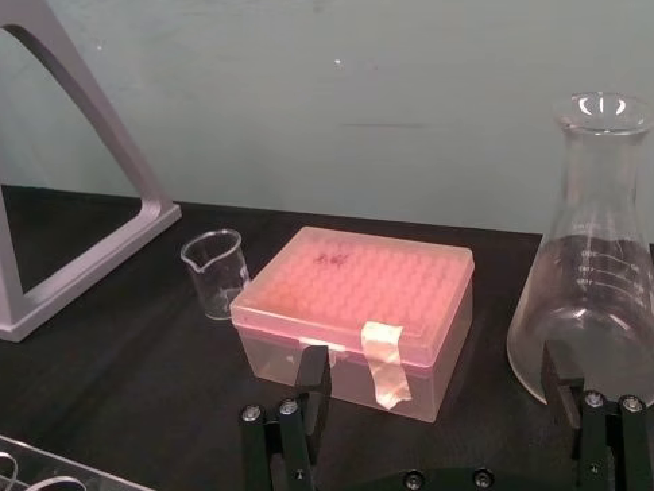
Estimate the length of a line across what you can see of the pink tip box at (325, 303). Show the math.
Physical size ≈ 12.4 cm
Endpoints: (249, 283), (464, 339)
Apparent size = √((464 − 249)² + (339 − 283)²) = 222 px
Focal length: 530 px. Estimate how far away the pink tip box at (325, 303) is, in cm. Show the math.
Distance = focal length × physical size / apparent size = 530 × 12.4 / 222 = 29.6 cm
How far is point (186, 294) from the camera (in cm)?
38.4
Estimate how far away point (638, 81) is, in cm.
57.8
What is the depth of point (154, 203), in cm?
46.4
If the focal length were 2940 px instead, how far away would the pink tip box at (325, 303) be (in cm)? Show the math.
Distance = focal length × physical size / apparent size = 2940 × 12.4 / 222 = 164.2 cm
